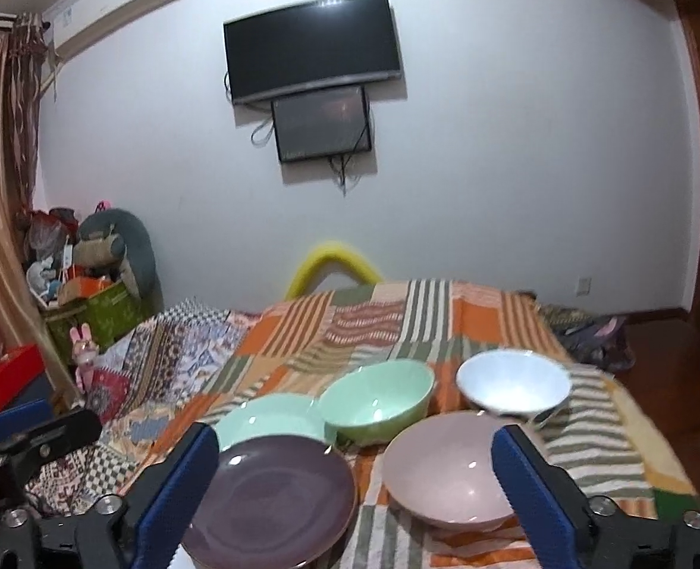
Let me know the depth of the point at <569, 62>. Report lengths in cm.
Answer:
127.3 cm
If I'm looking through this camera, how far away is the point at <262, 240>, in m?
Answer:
1.643 m
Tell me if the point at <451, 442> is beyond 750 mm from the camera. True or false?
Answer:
False
